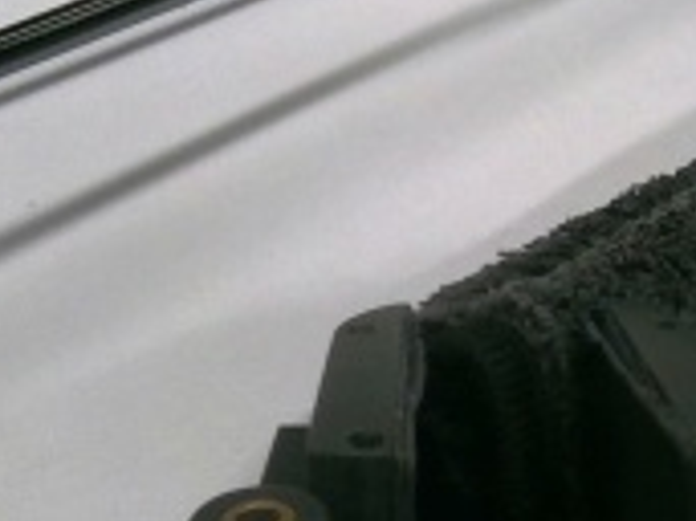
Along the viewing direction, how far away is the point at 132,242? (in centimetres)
11.9
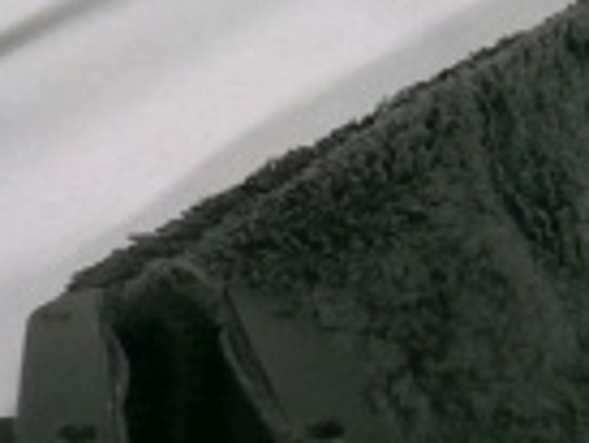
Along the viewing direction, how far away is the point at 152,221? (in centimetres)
13.0
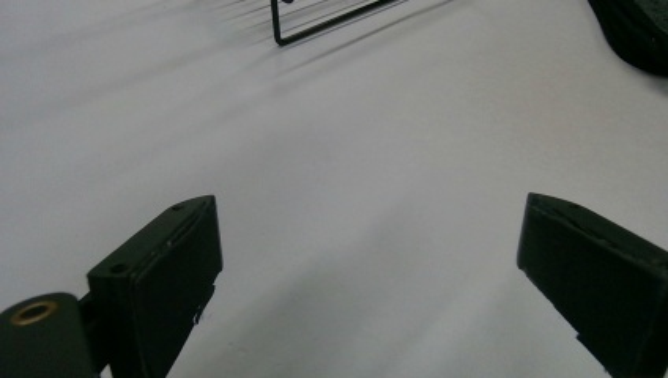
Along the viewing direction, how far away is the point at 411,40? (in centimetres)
25.0
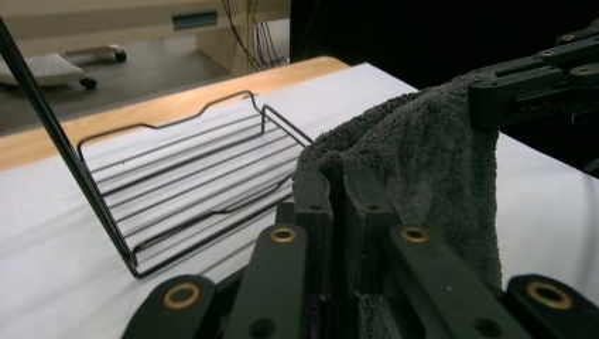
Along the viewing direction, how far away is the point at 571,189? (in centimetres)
38.0
